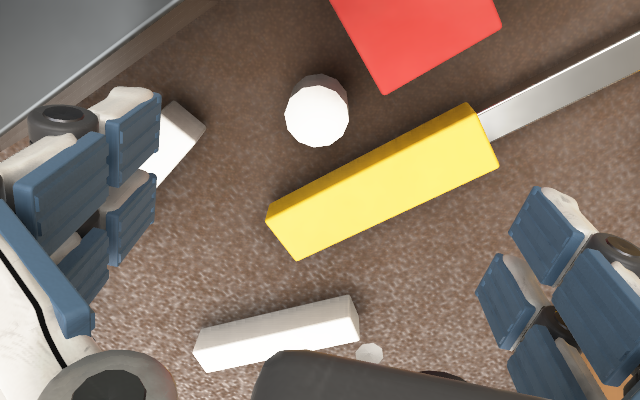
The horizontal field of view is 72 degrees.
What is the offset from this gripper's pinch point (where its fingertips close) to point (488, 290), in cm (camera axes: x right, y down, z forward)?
(5.5, 3.1, 0.6)

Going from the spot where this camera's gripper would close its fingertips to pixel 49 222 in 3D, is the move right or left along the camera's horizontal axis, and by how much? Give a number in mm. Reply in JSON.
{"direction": "left", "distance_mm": 59}

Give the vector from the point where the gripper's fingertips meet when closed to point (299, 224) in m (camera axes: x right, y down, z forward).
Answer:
(-0.018, 0.014, 0.126)

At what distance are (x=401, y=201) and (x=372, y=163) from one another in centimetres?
3.0

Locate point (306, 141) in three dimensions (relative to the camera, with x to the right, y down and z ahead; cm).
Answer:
(-0.8, -3.3, 24.9)

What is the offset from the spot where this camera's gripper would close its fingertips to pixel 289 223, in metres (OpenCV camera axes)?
(-0.024, 0.014, 0.126)

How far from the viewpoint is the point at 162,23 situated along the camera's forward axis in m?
0.149

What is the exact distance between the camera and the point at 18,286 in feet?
0.200

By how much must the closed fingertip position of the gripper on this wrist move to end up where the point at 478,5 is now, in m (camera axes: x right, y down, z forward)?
(0.063, -0.085, 0.039)

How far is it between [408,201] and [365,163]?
0.114 feet

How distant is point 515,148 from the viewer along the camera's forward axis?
274mm

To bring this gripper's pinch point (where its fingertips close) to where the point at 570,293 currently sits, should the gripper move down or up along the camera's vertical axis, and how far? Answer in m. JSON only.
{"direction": "down", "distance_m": 0.023}

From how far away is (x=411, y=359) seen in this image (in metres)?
0.373

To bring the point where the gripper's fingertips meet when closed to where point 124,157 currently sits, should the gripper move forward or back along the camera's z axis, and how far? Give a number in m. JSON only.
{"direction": "back", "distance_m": 0.034}

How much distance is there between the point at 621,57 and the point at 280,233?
0.214 m

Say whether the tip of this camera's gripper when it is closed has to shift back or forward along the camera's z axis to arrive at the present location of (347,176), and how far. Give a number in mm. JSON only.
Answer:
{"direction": "forward", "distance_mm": 111}

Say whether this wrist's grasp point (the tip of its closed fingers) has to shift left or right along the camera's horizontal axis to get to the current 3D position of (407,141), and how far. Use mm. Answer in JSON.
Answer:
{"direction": "right", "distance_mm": 45}

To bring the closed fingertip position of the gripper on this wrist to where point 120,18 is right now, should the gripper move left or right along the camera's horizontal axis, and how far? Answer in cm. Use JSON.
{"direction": "left", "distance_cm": 6.5}

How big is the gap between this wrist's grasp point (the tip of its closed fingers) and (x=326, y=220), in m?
0.124

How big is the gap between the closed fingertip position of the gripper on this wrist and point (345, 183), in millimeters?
111
